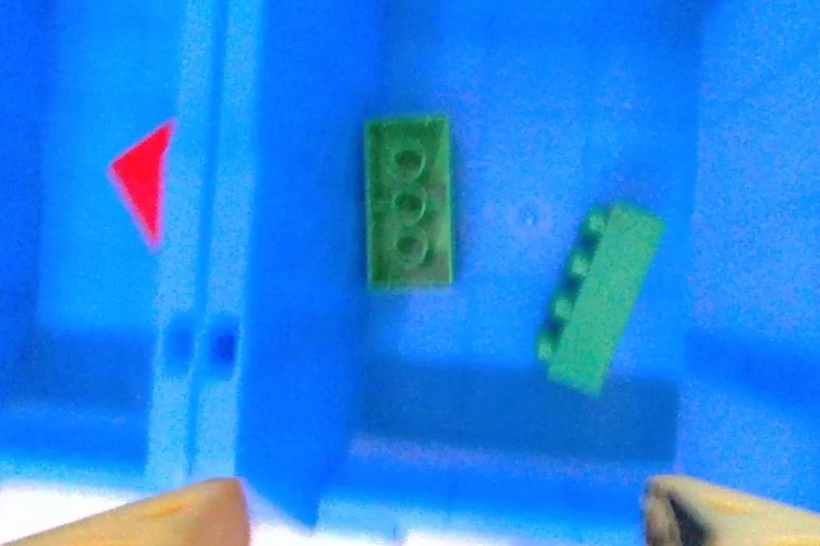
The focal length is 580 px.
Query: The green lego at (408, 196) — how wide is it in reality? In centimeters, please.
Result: 3.1 cm
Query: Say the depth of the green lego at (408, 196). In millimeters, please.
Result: 219 mm
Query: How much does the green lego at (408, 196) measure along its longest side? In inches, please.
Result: 2.5 in
